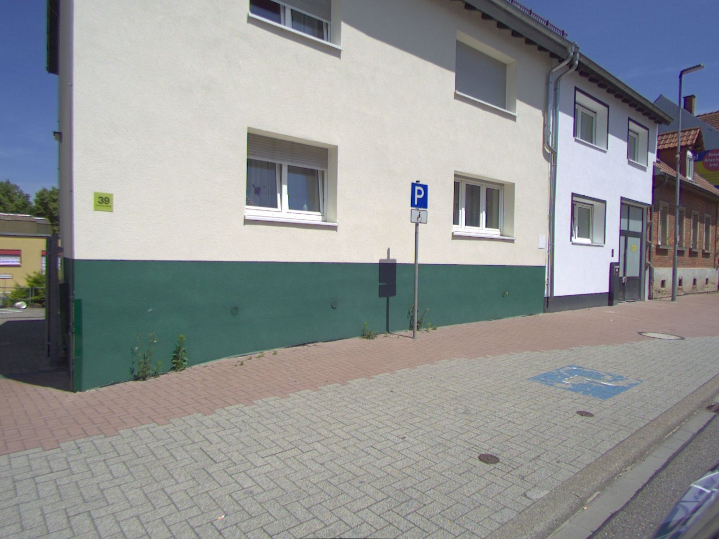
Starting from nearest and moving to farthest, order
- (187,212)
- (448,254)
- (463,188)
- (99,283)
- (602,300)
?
(99,283), (187,212), (448,254), (463,188), (602,300)

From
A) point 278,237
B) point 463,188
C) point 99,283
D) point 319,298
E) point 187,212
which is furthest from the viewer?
point 463,188

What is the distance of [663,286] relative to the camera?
17528mm

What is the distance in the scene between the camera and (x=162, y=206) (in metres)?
5.60

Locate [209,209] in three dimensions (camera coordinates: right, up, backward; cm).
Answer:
(-204, 78, -596)

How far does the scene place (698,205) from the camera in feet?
67.0

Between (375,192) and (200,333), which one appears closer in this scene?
(200,333)

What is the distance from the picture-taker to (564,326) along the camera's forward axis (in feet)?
30.8

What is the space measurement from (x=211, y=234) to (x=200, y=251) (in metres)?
0.27

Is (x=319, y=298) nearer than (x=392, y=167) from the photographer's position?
Yes

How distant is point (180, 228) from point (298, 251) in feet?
5.86

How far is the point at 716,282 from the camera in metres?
22.5

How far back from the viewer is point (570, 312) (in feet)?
37.5

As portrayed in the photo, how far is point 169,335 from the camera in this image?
18.3ft

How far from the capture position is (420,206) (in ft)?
25.2

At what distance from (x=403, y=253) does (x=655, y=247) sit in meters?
13.5

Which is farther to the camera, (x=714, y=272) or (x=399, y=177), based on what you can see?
(x=714, y=272)

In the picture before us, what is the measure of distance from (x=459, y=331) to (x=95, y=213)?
20.2 ft

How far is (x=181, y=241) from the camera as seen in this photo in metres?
5.72

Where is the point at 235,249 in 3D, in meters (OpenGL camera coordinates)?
(-1.74, 0.27, -6.20)

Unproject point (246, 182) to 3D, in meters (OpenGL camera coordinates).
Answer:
(-1.83, 1.36, -7.13)

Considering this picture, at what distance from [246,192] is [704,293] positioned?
2136cm

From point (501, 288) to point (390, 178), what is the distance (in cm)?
396
